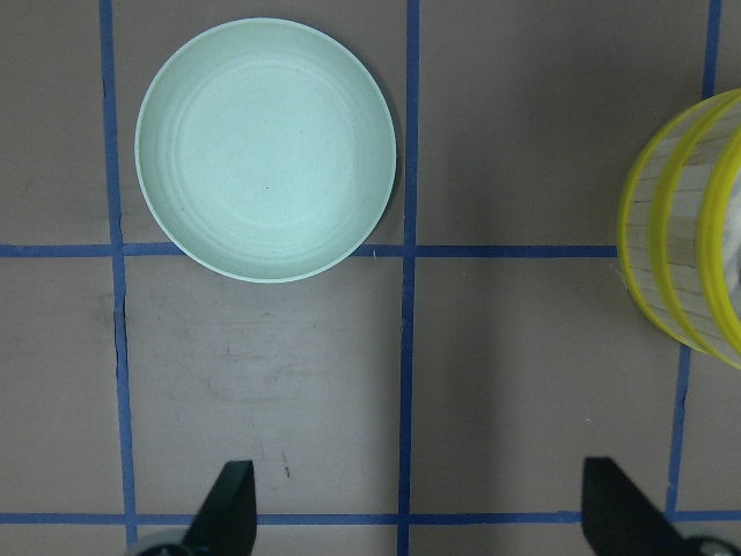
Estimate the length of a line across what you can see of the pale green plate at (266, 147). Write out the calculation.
Physical size ~ 20.1 cm
Edge pixels: (134, 150), (396, 150)
Apparent size = 396 - 134 = 262 px
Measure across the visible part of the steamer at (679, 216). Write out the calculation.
Physical size ~ 18.3 cm
Edge pixels: (679, 115), (679, 342)
Apparent size = 342 - 115 = 227 px
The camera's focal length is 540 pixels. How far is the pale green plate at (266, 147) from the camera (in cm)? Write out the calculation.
Distance = focal length * physical size / apparent size = 540 * 20.1 / 262 = 41.4 cm
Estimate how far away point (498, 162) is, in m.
0.443
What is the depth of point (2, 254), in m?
0.445
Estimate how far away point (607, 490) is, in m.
0.131
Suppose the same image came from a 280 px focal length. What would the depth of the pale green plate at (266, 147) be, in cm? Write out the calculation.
Distance = focal length * physical size / apparent size = 280 * 20.1 / 262 = 21.5 cm
